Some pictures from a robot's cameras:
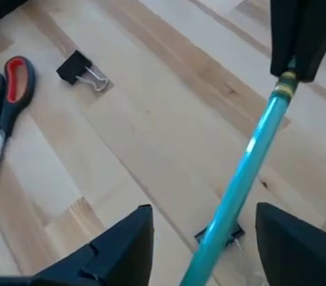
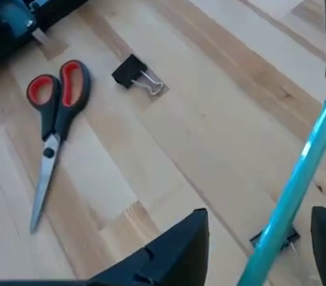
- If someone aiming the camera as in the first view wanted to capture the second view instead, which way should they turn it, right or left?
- Left
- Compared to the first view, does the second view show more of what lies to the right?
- No
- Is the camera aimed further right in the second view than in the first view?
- No
